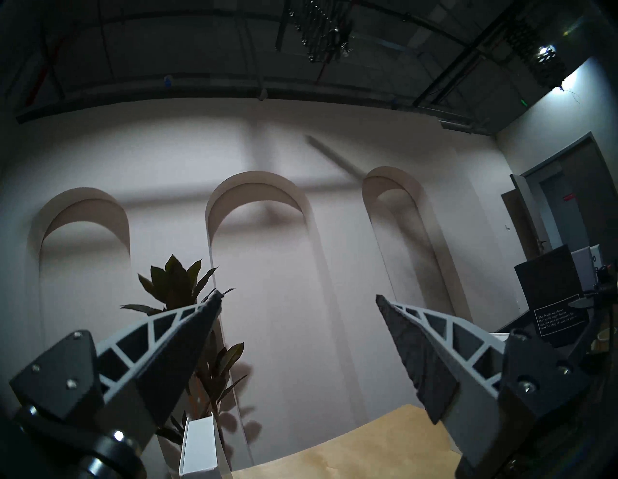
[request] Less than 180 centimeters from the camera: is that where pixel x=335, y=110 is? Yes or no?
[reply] no
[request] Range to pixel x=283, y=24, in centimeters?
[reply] About 135.3 centimeters from the camera.
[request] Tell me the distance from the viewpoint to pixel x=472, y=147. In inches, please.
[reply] Roughly 128.9 inches from the viewpoint.
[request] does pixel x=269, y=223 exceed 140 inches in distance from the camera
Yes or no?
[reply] no
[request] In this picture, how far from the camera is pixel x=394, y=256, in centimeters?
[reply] 216.1 centimeters or so.
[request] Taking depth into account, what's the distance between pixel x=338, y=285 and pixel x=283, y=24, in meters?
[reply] Estimated: 1.840 meters.
